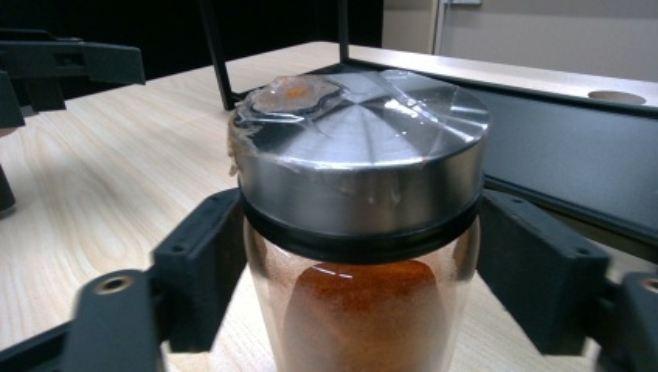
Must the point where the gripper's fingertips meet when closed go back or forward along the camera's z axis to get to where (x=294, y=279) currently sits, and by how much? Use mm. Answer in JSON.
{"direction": "back", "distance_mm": 39}

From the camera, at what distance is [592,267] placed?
0.068 meters

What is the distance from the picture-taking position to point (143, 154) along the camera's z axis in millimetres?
387

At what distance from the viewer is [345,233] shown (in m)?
0.065

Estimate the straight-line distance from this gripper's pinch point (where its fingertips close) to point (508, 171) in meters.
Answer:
0.252

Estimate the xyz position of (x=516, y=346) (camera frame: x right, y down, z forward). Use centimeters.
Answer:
(10.0, 8.6, 17.9)

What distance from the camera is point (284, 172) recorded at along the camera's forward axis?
63 millimetres

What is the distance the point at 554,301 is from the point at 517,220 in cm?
1.9

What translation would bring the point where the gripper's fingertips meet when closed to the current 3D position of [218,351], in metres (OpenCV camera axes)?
(-0.069, 0.084, 0.070)

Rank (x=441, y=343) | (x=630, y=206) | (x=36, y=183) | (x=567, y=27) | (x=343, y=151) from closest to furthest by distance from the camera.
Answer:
(x=343, y=151), (x=441, y=343), (x=630, y=206), (x=36, y=183), (x=567, y=27)

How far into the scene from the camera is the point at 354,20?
1.445 meters

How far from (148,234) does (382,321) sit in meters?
0.249

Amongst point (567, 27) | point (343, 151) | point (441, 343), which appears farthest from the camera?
point (567, 27)

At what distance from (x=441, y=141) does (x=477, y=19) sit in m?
1.887

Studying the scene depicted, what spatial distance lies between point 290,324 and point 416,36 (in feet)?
6.759

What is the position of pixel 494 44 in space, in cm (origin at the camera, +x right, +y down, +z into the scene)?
(79.6, -68.1, 161.0)

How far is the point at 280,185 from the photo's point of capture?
0.065 meters

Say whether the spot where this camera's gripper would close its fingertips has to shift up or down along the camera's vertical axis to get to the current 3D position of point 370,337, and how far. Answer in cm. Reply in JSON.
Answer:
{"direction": "down", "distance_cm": 2.7}

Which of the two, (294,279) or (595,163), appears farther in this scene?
(595,163)

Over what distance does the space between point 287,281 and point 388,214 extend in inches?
1.12

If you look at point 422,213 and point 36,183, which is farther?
point 36,183

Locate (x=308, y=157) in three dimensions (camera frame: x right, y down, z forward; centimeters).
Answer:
(-0.4, -0.5, 6.2)

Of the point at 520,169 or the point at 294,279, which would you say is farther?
the point at 520,169

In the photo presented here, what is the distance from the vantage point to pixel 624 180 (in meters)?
0.283

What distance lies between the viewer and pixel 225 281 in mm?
85

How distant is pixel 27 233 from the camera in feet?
0.914
